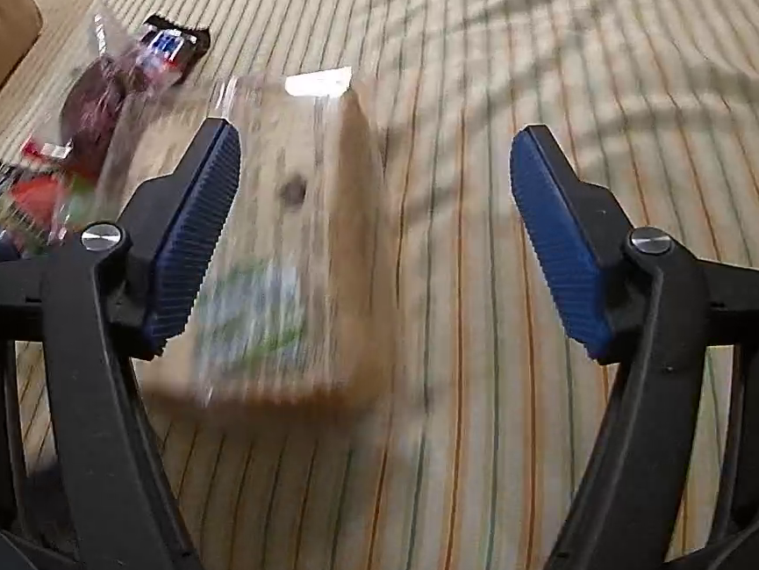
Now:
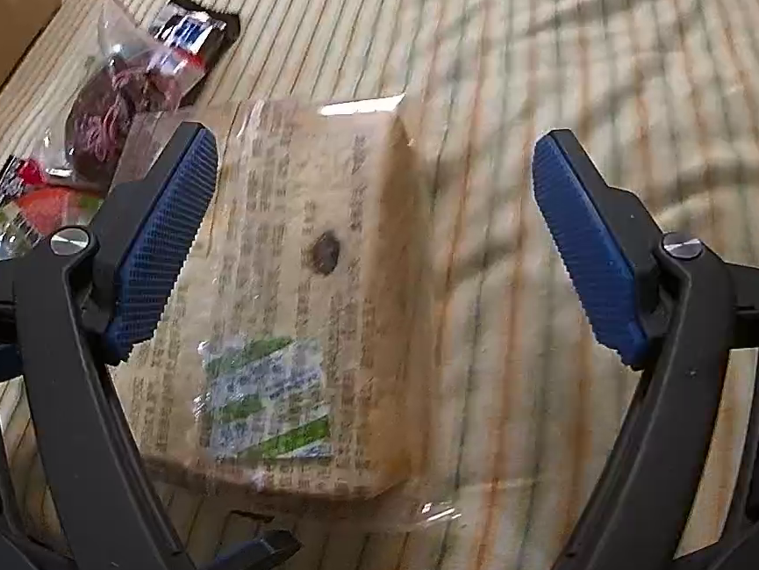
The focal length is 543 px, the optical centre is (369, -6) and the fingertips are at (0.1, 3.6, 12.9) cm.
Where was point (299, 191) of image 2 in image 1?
[271, 143]
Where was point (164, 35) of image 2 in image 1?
[144, 44]
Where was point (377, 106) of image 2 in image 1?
[333, 76]
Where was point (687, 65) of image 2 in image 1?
[601, 38]
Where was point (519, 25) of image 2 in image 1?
[453, 20]
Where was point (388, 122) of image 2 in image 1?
[342, 90]
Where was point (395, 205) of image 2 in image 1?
[351, 154]
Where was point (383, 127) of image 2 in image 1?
[338, 94]
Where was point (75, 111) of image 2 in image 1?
[73, 98]
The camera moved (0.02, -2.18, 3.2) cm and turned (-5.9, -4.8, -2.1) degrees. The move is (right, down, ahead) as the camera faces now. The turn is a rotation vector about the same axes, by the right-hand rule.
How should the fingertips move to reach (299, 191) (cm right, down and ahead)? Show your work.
In image 1: (271, 143)
Lens distortion: small
Corrected for the turn = (271, 143) rotated by (5.9, 4.8, 2.1) degrees = (315, 80)
Disparity in y = 80 - 191 = -111 px
Pixels from centre = 80 - (-6) = 86 px
Depth = (focal length * move down - pixels from centre * move ahead) / disparity = (543 * (-2.18) - 86 * 3.2) / (-111) = (-1183.74 - 275.2) / (-111) = -1458.94 / (-111) = 13.1 cm
Right of the camera ~ -1.8 cm
Down from the camera ~ 5.0 cm
From the fingertips = (right, down, depth) - fingertips = (-1.8, 5.0, 13.1) - (0.1, 3.6, 12.9) = (-1.9, 1.4, 0.2) cm
Would closing now pinch that exact spot? maybe
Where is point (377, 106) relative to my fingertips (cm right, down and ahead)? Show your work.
In image 1: (333, 76)
Lens distortion: small
Corrected for the turn = (333, 76) rotated by (5.9, 4.8, 2.1) degrees = (377, 19)
Disparity in y = 19 - 106 = -87 px
Pixels from centre = 19 - (-6) = 25 px
Depth = (focal length * move down - pixels from centre * move ahead) / disparity = (543 * (-2.18) - 25 * 3.2) / (-87) = (-1183.74 - 80) / (-87) = -1263.74 / (-87) = 14.5 cm
Right of the camera = (x - centre x) * depth / focal length = (377 - 369) * 14.5 / 543 = 0.2 cm
Down from the camera = (y - centre y) * depth / focal length = (106 - (-6)) * 14.5 / 543 = 3.0 cm
From the fingertips = (right, down, depth) - fingertips = (0.2, 3.0, 14.5) - (0.1, 3.6, 12.9) = (0.1, -0.6, 1.6) cm
Would closing now pinch that exact spot? no
